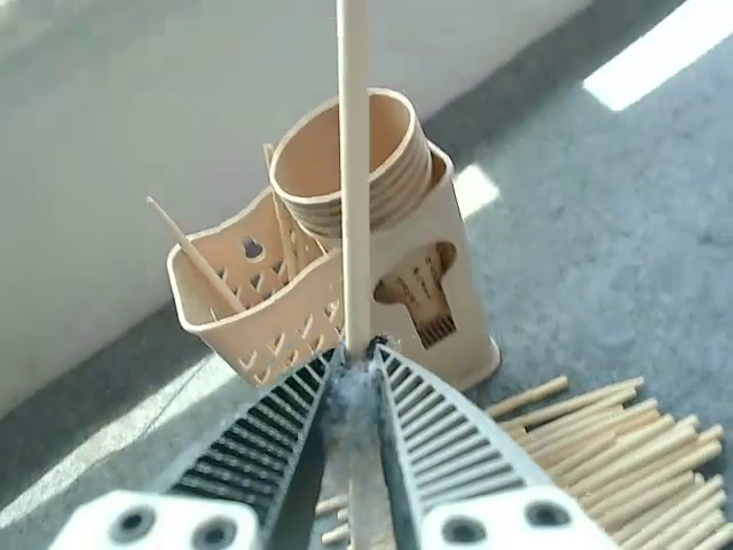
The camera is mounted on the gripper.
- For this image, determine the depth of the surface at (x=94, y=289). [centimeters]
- I'd say 48 centimeters.
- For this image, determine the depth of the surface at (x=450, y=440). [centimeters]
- I'd say 10 centimeters.
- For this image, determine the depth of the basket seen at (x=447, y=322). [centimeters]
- I'd say 30 centimeters.
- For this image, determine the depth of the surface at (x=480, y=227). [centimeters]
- I'd say 44 centimeters.
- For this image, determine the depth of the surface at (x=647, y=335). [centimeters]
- I'd say 33 centimeters.
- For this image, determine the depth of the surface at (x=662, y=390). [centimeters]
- I'd say 30 centimeters.
